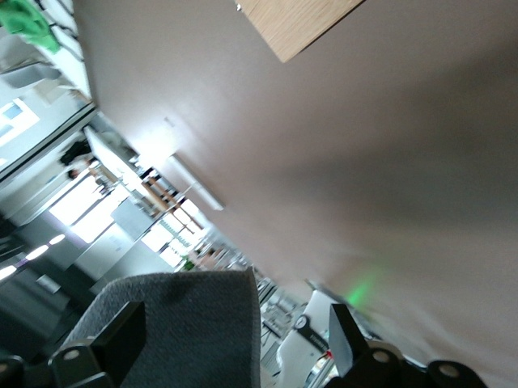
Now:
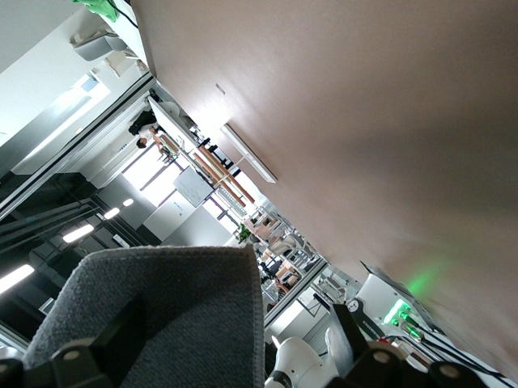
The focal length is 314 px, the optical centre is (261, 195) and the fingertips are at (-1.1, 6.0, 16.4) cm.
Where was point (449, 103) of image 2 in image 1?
[367, 137]
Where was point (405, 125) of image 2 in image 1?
[334, 155]
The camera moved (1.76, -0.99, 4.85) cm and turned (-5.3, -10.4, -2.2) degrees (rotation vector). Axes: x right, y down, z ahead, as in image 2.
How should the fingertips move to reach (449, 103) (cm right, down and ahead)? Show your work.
In image 1: (367, 137)
Lens distortion: small, but the parallax is too slight for a reliable depth
Depth: about 24.8 cm
Right of the camera: about 15.1 cm
Down from the camera: about -7.4 cm
Offset = (right, down, depth) - fingertips = (15.1, -7.4, 24.8) - (-1.1, 6.0, 16.4) = (16.2, -13.4, 8.4) cm
Between the fingers? no
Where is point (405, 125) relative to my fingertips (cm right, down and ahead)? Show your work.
In image 1: (334, 155)
Lens distortion: small
Corrected for the turn = (334, 155) rotated by (5.3, 10.4, 2.2) degrees = (402, 126)
Shift in x = 402 - 405 = -3 px, too small to triangulate
Depth: about 31.3 cm
Right of the camera = (x - centre x) * depth / focal length = (405 - 261) * 31.3 / 314 = 14.4 cm
Down from the camera = (y - centre y) * depth / focal length = (125 - 195) * 31.3 / 314 = -7.0 cm
Offset = (right, down, depth) - fingertips = (14.4, -7.0, 31.3) - (-1.1, 6.0, 16.4) = (15.5, -13.0, 14.9) cm
Between the fingers? no
